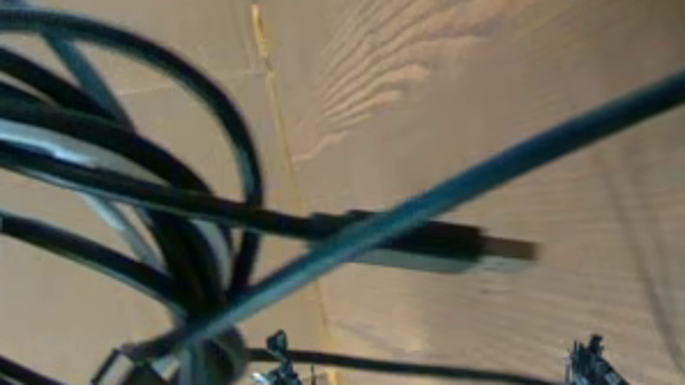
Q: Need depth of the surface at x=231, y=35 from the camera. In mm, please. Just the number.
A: 935
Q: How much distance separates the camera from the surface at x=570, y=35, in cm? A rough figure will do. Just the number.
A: 29
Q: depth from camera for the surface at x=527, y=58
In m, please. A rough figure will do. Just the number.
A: 0.33
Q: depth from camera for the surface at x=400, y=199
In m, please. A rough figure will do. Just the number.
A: 0.55
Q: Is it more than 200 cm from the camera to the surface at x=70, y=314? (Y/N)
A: N.
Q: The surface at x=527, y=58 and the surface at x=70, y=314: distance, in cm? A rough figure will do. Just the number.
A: 69
